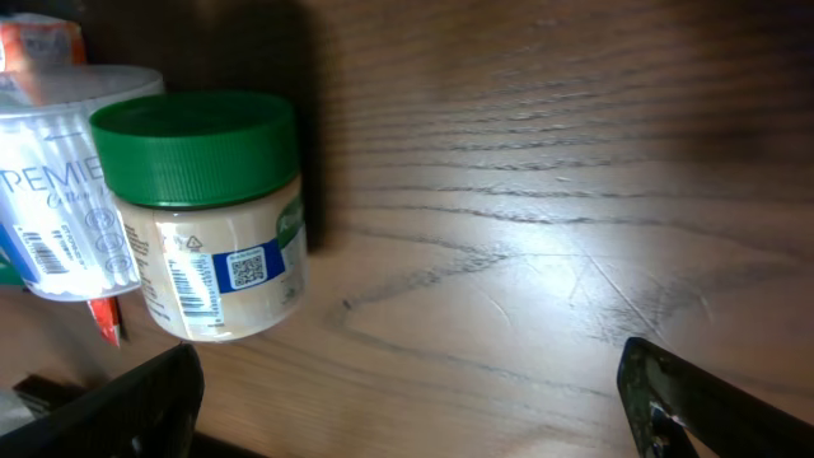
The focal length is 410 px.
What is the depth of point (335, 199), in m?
0.18
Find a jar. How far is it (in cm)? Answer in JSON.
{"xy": [196, 148], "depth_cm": 12.3}
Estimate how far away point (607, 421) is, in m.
0.17
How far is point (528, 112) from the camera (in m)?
0.13
